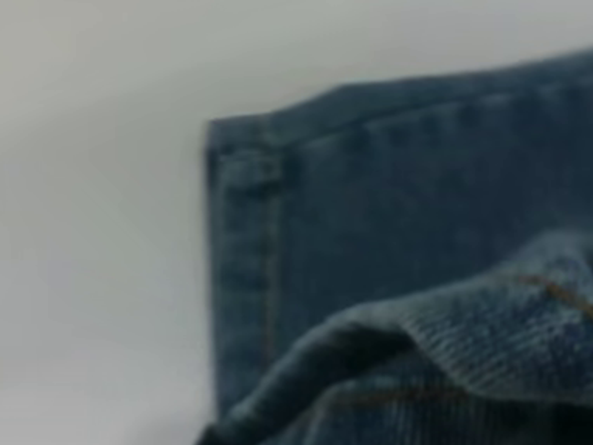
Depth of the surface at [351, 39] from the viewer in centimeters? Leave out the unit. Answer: 32.3
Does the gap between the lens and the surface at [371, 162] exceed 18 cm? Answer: yes
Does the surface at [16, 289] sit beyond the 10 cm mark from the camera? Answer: yes
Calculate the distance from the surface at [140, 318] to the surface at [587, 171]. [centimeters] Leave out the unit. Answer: 14.9
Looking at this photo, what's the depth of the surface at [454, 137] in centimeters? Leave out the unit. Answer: 31.0
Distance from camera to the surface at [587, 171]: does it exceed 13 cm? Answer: yes
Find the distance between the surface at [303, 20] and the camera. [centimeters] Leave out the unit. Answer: 32.5
